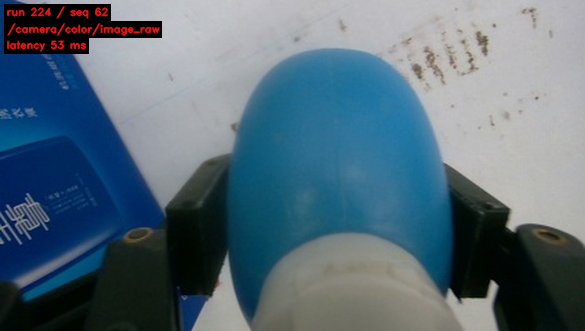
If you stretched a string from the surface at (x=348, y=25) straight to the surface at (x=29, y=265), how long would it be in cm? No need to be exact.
22 cm
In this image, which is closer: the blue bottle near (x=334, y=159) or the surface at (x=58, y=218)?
the blue bottle near (x=334, y=159)
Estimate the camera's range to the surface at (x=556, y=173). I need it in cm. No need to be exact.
22 cm
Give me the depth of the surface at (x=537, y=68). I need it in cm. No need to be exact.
20 cm
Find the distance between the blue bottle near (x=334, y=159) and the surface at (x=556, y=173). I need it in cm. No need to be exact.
24 cm
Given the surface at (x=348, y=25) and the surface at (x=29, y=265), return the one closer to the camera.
the surface at (x=29, y=265)
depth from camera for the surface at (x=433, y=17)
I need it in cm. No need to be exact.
20 cm
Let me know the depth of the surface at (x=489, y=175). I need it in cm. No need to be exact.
22 cm
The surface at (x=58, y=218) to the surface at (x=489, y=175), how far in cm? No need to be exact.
28 cm
